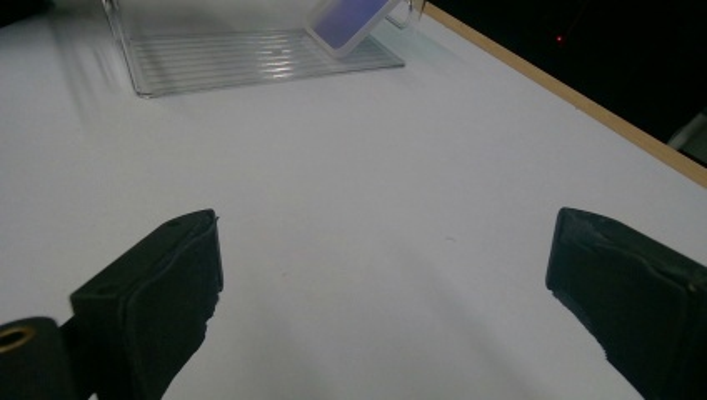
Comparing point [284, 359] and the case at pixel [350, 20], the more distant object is the case at pixel [350, 20].
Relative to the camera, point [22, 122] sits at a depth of 220 mm.
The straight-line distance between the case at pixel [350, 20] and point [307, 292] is 279 mm.
